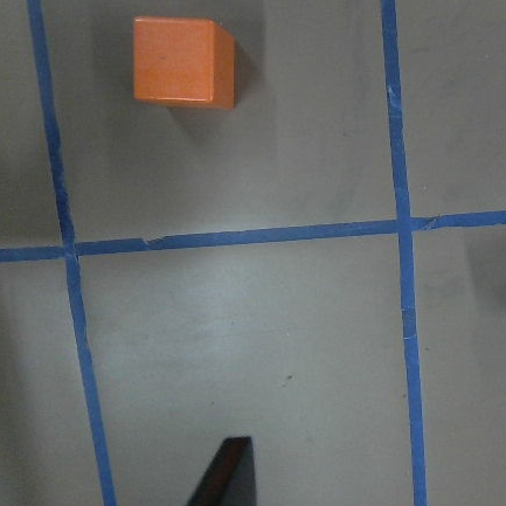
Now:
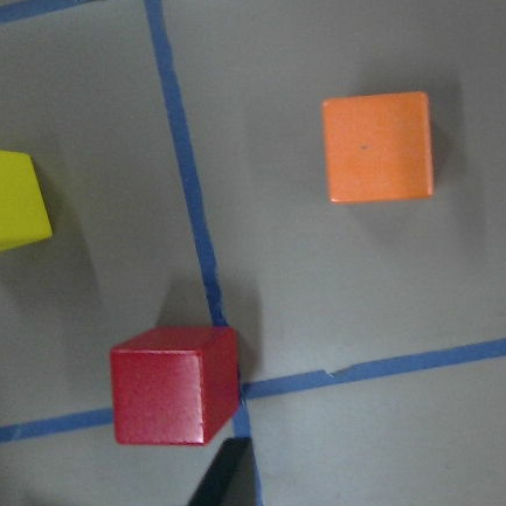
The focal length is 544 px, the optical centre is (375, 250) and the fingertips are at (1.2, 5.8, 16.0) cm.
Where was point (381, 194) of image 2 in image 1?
[172, 96]
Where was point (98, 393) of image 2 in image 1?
out of view
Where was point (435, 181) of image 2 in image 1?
[236, 97]
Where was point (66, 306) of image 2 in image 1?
out of view
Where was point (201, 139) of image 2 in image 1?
[54, 40]
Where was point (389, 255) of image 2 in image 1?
[199, 152]
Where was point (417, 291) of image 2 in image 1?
[219, 183]
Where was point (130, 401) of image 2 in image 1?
out of view
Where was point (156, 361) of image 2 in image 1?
out of view
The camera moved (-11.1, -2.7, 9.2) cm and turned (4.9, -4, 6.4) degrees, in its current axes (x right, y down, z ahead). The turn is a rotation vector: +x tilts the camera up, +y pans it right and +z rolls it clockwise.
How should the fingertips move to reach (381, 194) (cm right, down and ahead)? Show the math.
In image 1: (172, 96)
Lens distortion: small
Without the rotation = (172, 96) rotated by (-4.9, 4, -6.4) degrees = (205, 168)
Shift in x = 205 − 381 = -176 px
Pixels from centre = 205 − 375 = -170 px
Depth = (focal length × move right − pixels from centre × move ahead) ÷ shift = (544 × (-11.1) − (-170) × 9.2) ÷ (-176) = (-6038.4 − (-1564)) ÷ (-176) = -4474.4 ÷ (-176) = 25.4 cm
Right of the camera = (x − centre x) × depth ÷ focal length = (381 − 375) × 25.4 ÷ 544 = 0.3 cm
Down from the camera = (y − centre y) × depth ÷ focal length = (194 − 250) × 25.4 ÷ 544 = -2.6 cm
Offset = (right, down, depth) − fingertips = (0.3, -2.6, 25.4) − (1.2, 5.8, 16.0) = (-0.9, -8.4, 9.4) cm
Between the fingers? no
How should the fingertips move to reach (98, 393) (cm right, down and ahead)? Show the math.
In image 1: out of view, so can't triangulate
Depth by eye ≈ 32.3 cm
Right of the camera = (x − centre x) × depth ÷ focal length = (98 − 375) × 32.3 ÷ 544 = -16.4 cm
Down from the camera = (y − centre y) × depth ÷ focal length = (393 − 250) × 32.3 ÷ 544 = 8.5 cm
Offset = (right, down, depth) − fingertips = (-16.4, 8.5, 32.3) − (1.2, 5.8, 16.0) = (-17.6, 2.7, 16.3) cm
Between the fingers? no
